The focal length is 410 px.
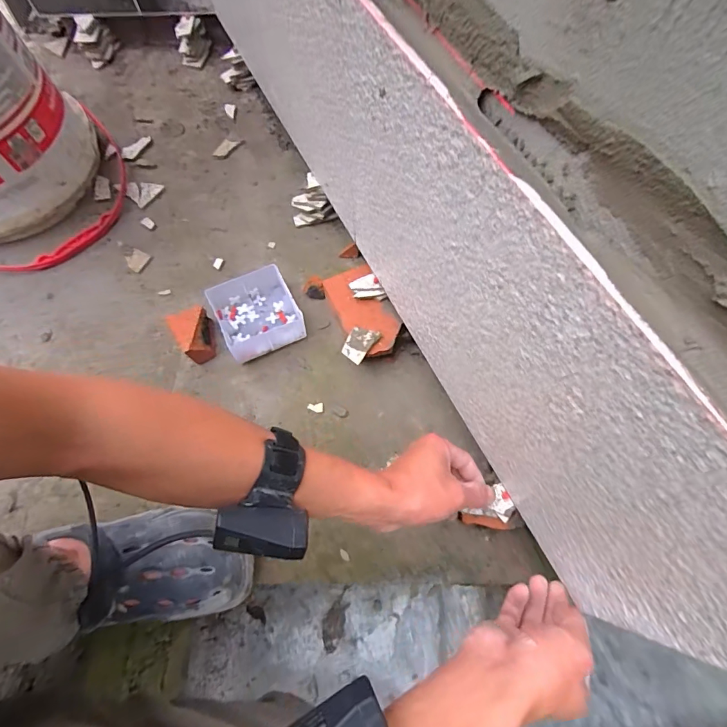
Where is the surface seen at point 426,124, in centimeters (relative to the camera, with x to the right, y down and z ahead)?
(4.2, -16.0, 27.3)

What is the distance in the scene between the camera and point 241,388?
0.579 metres

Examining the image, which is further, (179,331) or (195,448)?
(179,331)

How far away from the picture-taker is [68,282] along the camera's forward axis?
2.098 ft

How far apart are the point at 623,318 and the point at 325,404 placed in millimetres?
416

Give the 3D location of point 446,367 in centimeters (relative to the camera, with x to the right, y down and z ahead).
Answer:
(9.0, 0.4, 44.5)

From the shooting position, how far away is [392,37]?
266 mm

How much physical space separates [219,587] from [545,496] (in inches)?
13.59

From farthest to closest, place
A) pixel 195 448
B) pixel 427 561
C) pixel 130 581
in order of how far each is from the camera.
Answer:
pixel 427 561
pixel 130 581
pixel 195 448

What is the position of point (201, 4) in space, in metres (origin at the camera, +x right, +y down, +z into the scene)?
(-0.312, -0.689, 0.783)

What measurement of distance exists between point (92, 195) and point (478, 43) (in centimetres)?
71.8

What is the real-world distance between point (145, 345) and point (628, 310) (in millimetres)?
611

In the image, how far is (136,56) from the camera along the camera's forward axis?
861 millimetres

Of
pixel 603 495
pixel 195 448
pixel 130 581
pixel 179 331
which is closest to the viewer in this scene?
pixel 603 495

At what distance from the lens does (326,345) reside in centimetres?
59.5

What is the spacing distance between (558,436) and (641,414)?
89mm

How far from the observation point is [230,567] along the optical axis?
442mm

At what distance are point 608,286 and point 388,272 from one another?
316mm

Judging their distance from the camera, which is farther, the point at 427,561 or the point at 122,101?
the point at 122,101

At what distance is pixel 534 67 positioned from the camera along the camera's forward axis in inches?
8.00

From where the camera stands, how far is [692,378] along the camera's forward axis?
17.5cm

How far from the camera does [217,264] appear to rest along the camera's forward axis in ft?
2.111

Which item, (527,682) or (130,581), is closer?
(527,682)
